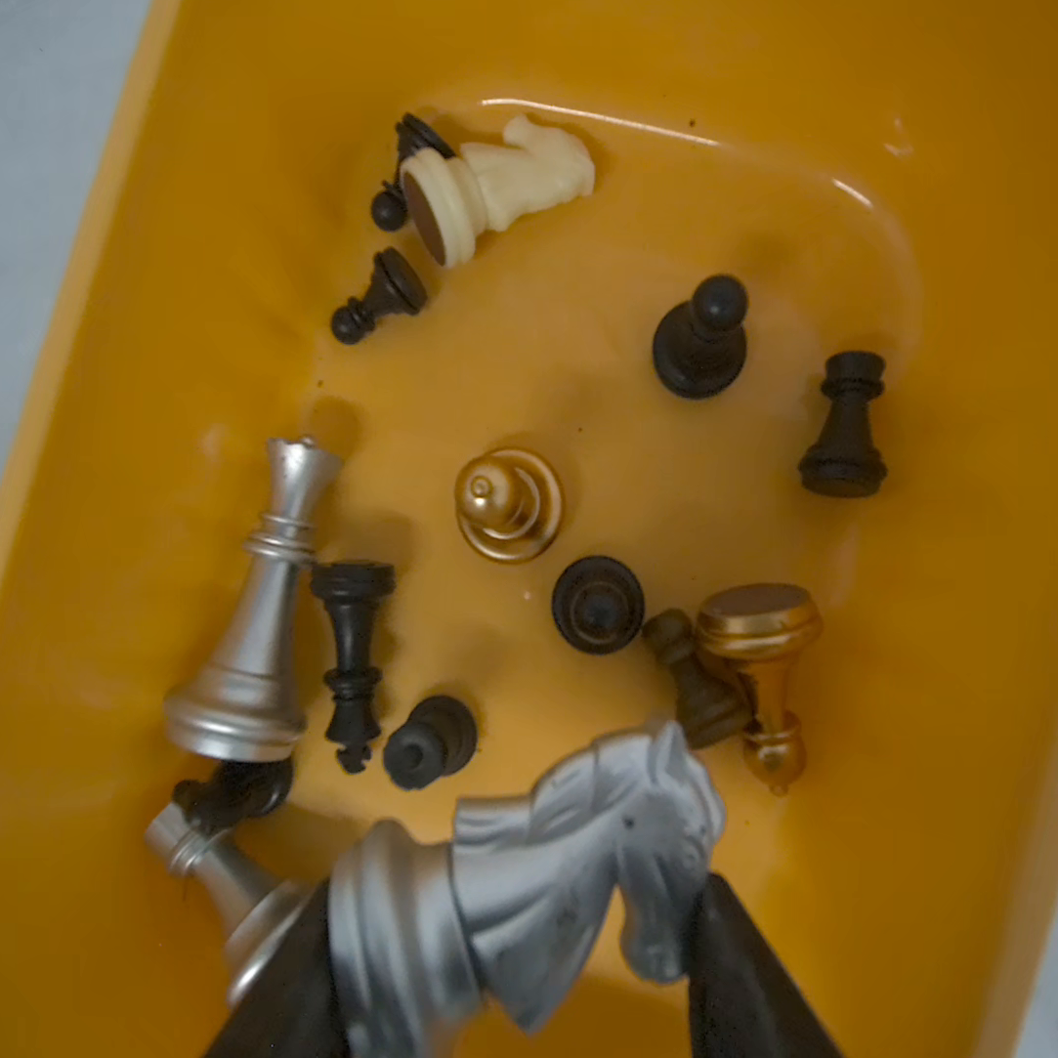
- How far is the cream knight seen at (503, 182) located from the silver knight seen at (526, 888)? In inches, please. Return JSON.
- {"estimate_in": 5.3}
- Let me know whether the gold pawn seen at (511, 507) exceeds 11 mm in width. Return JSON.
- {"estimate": true}
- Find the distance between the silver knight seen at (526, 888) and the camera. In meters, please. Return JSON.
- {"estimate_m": 0.081}
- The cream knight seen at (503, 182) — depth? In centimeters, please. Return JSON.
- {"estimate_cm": 15.0}
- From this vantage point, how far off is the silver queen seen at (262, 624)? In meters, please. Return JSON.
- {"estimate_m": 0.147}
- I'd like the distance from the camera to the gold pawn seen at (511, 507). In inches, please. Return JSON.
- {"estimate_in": 5.6}
